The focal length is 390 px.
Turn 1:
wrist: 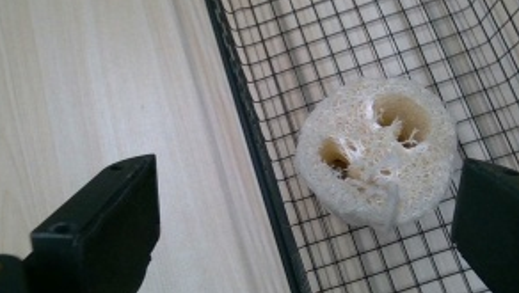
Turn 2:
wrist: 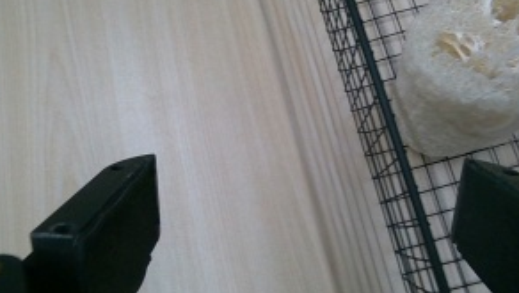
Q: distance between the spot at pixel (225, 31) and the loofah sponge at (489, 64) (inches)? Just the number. 6.1
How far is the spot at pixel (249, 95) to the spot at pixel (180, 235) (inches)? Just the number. 3.6
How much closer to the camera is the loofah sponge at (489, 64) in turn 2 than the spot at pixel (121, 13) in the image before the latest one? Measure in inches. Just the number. 5.4
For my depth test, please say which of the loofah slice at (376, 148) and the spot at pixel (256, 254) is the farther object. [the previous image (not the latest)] spot at pixel (256, 254)
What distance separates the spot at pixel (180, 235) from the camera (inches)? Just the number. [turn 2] 8.6
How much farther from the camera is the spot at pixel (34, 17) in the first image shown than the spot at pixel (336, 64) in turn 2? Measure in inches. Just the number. 2.1
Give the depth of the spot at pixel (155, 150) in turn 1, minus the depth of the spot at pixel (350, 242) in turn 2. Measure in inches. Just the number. 1.6
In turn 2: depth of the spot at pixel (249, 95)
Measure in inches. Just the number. 9.1
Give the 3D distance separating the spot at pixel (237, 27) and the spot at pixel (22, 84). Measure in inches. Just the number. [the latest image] 5.7
